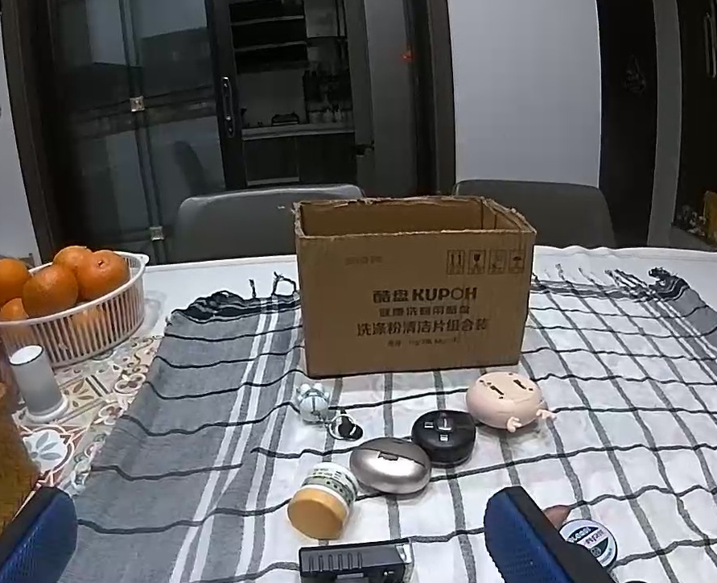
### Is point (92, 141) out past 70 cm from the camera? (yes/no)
Yes

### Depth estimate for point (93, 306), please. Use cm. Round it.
Close to 52 cm.

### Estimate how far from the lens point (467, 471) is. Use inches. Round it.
15 in, roughly.

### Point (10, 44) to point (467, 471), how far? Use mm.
Looks like 1934 mm.

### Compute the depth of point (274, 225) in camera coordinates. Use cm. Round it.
The camera is 90 cm from point (274, 225).

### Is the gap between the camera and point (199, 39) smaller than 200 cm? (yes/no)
Yes

